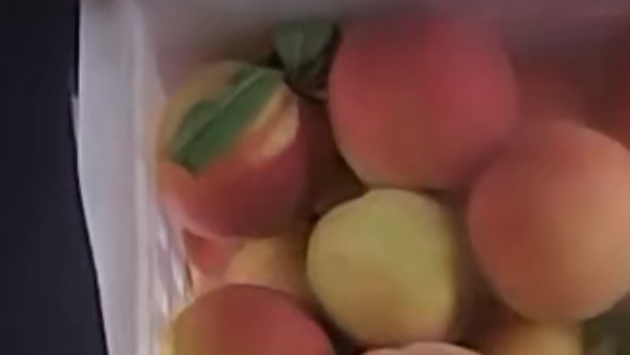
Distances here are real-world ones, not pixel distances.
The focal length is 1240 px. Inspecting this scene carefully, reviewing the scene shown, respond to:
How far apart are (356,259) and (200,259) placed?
11.4 centimetres

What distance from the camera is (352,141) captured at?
0.442 metres

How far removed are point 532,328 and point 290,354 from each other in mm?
87

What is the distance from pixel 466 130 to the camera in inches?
16.33

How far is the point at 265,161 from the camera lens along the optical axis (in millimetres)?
441

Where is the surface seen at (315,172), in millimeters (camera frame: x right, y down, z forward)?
(0, -2, 453)

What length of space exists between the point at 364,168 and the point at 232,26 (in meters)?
0.070

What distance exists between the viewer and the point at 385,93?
0.422 m

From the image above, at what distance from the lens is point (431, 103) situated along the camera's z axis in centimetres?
41.2

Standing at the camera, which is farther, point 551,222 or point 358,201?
point 358,201

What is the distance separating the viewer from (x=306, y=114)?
44.7cm

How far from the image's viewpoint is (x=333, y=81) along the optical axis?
1.452 ft

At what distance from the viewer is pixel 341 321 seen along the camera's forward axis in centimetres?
42.8

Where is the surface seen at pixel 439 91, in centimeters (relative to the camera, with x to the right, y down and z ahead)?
(4.1, -2.9, 41.2)

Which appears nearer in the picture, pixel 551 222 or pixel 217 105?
pixel 551 222

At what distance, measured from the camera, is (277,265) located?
0.496m

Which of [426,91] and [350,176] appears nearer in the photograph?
[426,91]

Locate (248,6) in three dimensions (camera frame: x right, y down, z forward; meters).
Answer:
(-0.024, -0.061, 0.444)

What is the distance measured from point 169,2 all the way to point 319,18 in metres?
0.058

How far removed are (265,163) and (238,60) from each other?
0.140 ft

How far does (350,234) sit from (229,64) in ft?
0.260
